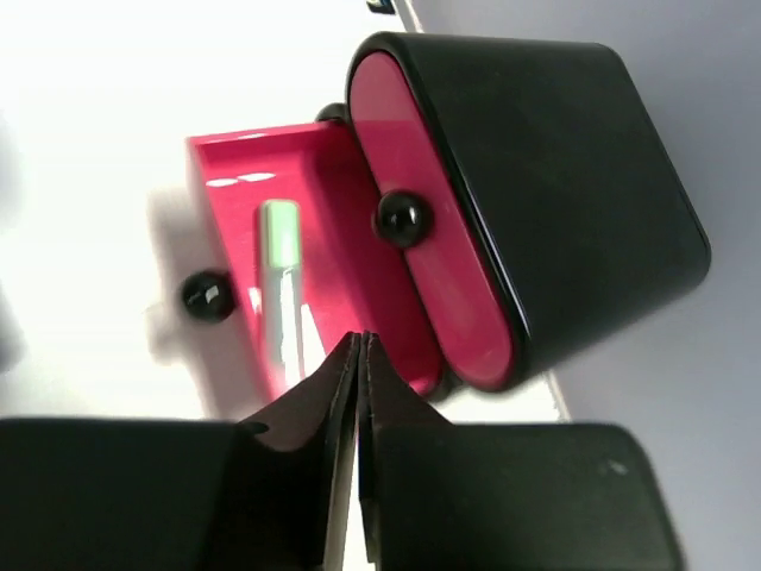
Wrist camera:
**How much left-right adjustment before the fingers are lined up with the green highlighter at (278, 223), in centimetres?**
5.4 left

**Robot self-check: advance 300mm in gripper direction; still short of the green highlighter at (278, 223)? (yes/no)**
no

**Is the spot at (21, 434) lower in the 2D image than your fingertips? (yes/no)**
yes

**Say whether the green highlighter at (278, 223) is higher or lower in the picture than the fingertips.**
higher

